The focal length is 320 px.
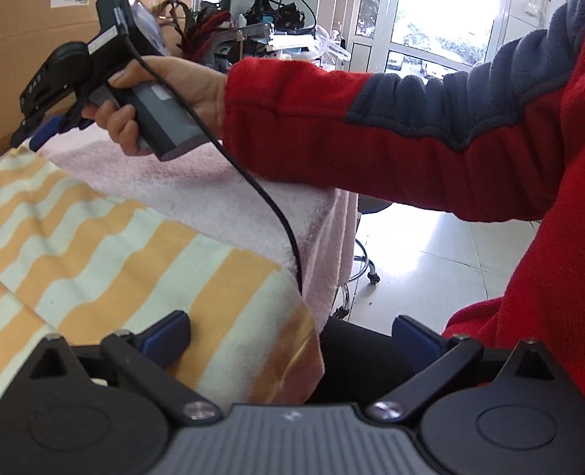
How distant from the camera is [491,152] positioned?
0.210m

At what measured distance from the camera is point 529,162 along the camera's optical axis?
7.69 inches

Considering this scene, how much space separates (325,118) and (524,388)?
0.223 metres

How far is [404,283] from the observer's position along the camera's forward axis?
1278mm

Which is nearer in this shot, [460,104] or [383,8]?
[460,104]

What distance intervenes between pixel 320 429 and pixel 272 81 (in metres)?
0.241

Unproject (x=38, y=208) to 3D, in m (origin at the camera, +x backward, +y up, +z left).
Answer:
(-0.190, 0.023, 0.198)

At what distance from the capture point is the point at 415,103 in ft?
0.749

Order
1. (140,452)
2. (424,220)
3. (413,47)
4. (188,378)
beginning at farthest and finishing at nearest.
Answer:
1. (413,47)
2. (424,220)
3. (188,378)
4. (140,452)

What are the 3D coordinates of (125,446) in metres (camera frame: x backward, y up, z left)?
(-0.045, -0.040, 0.032)

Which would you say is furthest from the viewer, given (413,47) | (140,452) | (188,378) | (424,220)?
(413,47)

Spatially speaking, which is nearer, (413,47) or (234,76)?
(234,76)

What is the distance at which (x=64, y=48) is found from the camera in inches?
6.74

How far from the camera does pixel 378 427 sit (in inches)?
2.22

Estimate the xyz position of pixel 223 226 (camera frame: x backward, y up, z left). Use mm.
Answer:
(-215, 7, 47)

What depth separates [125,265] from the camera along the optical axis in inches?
6.30

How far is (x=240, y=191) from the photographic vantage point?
25.3 centimetres

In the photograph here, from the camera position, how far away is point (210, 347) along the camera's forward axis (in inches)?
5.30

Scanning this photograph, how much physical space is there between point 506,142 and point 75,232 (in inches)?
12.40

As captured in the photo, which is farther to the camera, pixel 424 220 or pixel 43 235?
pixel 424 220

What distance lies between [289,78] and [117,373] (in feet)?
0.775

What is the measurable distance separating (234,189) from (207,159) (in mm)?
68

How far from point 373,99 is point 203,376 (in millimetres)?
224
